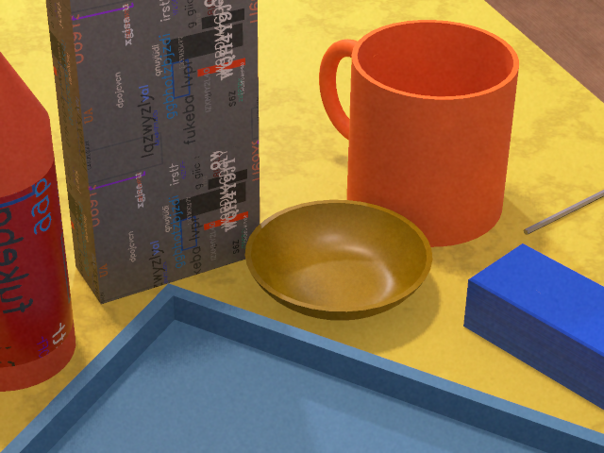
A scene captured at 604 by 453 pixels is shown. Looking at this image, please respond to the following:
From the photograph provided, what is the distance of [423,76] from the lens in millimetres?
756

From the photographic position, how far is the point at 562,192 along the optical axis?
76.4 centimetres

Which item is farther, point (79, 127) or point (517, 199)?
point (517, 199)

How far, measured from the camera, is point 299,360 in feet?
2.086

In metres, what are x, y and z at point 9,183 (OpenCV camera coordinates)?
(-0.123, -0.018, 0.562)

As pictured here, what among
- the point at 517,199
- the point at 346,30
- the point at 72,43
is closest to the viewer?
the point at 72,43

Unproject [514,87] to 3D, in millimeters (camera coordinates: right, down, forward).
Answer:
(111, -73, 694)

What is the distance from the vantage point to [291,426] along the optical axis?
0.603 meters

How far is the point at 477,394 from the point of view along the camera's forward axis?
0.599 metres

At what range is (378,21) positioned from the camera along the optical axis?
93.9 cm

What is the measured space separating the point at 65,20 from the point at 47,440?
186 mm

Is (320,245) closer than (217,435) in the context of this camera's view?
No

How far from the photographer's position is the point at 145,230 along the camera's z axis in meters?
0.665

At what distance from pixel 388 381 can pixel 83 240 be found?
0.173 meters

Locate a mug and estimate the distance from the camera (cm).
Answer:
(425,136), 68.0 cm

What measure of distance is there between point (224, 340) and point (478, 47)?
0.726ft

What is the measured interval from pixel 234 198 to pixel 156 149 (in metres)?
0.059

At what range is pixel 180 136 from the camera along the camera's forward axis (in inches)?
25.41
